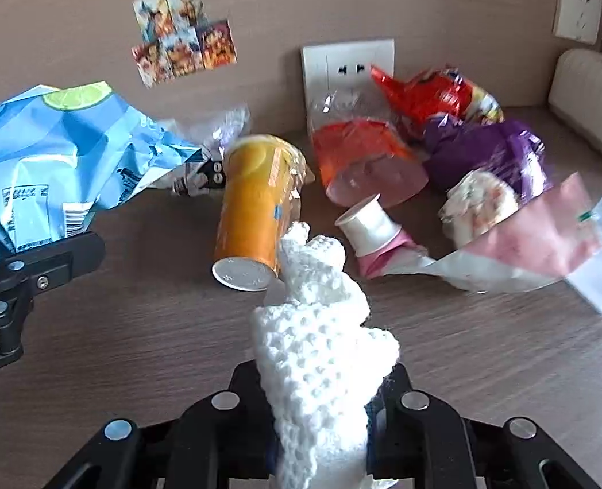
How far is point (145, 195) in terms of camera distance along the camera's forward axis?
288 millimetres

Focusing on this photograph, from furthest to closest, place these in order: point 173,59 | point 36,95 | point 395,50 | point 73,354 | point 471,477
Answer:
point 395,50 > point 173,59 > point 73,354 > point 36,95 > point 471,477

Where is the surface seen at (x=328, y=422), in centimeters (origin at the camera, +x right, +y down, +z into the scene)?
(0.6, 3.8, 6.9)

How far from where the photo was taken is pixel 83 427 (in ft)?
0.501

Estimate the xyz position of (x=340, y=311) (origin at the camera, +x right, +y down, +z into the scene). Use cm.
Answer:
(1.0, 1.8, 9.2)

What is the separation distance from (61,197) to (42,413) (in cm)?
14.4

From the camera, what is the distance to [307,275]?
104 mm

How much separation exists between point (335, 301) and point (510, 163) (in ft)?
0.534

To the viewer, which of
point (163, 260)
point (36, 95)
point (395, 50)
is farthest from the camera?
point (395, 50)

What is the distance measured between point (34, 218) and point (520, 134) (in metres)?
0.264

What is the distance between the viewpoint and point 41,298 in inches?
8.71

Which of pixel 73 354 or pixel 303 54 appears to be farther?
pixel 303 54

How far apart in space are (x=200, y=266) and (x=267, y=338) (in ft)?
0.497

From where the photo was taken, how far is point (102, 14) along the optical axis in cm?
20.8

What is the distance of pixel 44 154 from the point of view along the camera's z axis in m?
0.115

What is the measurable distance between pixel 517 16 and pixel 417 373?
1.187ft

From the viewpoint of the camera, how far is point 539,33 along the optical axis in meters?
0.274

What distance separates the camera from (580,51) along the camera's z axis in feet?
0.866

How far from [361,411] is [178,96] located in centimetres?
29.4

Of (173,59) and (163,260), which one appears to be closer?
(163,260)

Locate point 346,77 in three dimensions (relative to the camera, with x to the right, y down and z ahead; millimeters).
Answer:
(39, -149, 288)

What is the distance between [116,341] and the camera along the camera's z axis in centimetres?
19.1

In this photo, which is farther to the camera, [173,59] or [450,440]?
[173,59]
